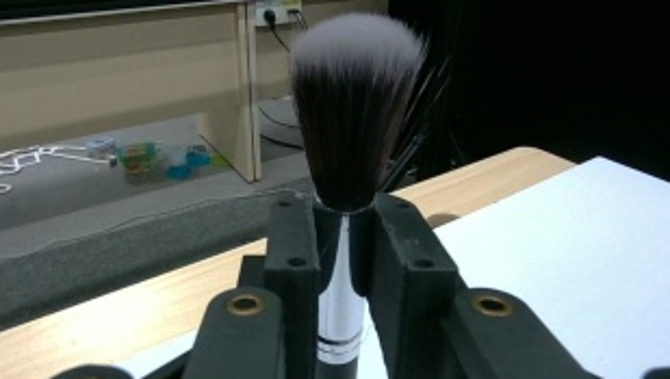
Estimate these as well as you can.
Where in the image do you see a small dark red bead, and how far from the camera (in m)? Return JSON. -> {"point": null, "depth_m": null}
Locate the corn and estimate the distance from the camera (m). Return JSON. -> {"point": null, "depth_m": null}
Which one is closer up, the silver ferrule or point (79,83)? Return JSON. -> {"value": "silver ferrule"}
